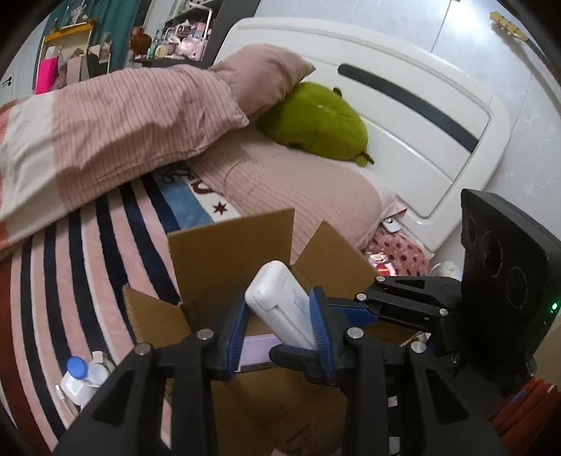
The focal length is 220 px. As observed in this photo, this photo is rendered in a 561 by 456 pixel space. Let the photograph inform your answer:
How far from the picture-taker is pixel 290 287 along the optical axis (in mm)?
109

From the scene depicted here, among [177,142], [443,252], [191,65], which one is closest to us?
[177,142]

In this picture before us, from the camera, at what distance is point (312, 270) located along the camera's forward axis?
0.23m

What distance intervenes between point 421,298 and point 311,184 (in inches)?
13.65

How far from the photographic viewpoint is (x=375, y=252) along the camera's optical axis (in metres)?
0.48

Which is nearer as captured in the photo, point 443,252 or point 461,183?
point 461,183

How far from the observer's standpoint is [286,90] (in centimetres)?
48.8

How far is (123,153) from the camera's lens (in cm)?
30.8

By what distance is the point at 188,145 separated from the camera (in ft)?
1.32

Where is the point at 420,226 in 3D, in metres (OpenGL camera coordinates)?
(0.429, 0.035, -0.552)

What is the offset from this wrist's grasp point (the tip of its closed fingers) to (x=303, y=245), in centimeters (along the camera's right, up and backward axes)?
(4.1, 2.2, -23.5)

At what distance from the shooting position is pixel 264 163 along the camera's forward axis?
47.5cm

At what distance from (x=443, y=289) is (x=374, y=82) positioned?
0.69 metres

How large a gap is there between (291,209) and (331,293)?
0.10 meters

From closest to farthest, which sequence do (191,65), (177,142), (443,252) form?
(177,142)
(443,252)
(191,65)

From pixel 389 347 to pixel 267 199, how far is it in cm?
36.6

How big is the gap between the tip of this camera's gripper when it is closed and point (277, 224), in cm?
9.4

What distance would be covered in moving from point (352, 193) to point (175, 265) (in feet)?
1.29

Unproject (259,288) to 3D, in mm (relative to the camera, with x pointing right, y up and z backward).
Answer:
(-9, -23, -94)

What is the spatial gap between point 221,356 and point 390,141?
69.1 centimetres

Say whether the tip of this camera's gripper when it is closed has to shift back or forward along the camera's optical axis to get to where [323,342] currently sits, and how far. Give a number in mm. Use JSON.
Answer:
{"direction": "back", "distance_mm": 52}

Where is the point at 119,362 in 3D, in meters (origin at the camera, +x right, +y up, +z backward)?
(-0.201, -0.157, -0.179)

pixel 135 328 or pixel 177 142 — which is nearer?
pixel 135 328

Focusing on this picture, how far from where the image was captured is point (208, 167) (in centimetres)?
47.3

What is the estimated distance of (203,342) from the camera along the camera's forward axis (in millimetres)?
70

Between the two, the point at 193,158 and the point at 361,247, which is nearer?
the point at 361,247

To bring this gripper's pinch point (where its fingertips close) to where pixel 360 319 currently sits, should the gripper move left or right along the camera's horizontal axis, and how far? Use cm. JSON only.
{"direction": "right", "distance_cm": 5.2}
